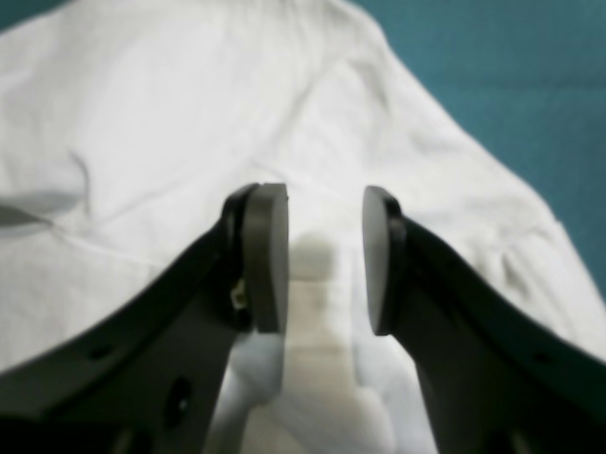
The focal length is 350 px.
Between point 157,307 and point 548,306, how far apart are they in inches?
4.86

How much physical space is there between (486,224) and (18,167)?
0.656 ft

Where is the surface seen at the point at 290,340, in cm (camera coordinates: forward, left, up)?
(12.6, 0.4, -4.1)

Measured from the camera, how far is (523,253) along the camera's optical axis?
12.2 cm

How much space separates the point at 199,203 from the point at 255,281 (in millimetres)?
78

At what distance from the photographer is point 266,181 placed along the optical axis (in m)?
0.151

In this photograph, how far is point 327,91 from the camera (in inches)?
6.24

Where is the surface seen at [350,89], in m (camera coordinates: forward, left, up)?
(0.156, -0.022, 0.062)

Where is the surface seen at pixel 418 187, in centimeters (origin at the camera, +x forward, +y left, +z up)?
(13.7, -4.6, 1.6)

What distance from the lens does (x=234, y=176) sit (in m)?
0.156

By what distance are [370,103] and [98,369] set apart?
13.9cm

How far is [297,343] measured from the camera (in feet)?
0.416

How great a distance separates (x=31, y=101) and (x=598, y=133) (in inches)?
9.85

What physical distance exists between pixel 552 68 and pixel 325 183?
108mm

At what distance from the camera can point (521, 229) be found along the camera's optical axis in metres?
0.125

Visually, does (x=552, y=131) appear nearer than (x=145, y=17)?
Yes

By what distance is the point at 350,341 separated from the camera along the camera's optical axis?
0.125 m

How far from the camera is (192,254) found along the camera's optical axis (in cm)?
8.6

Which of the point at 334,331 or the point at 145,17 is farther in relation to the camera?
the point at 145,17

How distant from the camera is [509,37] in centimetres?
14.9
